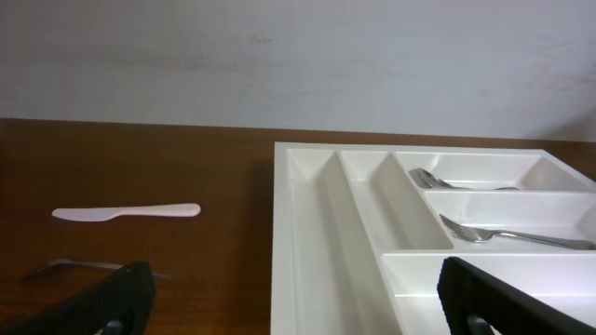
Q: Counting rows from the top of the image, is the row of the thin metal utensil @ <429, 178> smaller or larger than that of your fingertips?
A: The row number is smaller for the thin metal utensil @ <429, 178>.
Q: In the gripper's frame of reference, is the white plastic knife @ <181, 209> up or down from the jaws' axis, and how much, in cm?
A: Shift 14.0cm down.
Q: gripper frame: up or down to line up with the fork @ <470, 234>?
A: It's down.
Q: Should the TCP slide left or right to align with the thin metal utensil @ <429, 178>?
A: Pretty sure it's right.
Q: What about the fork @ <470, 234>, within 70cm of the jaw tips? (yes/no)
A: yes
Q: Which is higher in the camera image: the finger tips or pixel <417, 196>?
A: In the camera image, pixel <417, 196> appears higher than the finger tips.
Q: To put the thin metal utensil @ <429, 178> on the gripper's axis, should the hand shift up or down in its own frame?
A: The gripper should go down.
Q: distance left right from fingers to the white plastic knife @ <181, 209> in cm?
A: Something like 14.6cm to the left.
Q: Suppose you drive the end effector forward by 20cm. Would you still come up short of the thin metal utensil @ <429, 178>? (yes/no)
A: yes
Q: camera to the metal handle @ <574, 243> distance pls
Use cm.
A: About 36.8cm from the camera.
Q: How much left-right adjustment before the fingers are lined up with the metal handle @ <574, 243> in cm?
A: Roughly 33.9cm to the right.
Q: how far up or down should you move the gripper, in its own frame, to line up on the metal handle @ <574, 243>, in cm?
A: Go 17.3cm down.
